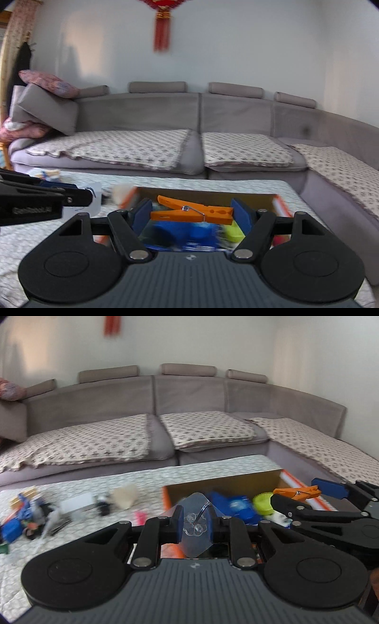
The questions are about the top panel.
the grey sofa at 166,118 distance from viewpoint:
1.59 m
dist the clothespin at 192,212 to the grey sofa at 166,118:
1.55 m
the red tassel ornament at 162,26-the clothespin at 192,212 closer to camera:
The clothespin
Euclidean distance the open orange cardboard box at 280,205 to the surface at 55,69:
2.43 m
the surface at 279,60 depth value:
1.48 m
measured depth of the surface at 183,118:
1.59 m
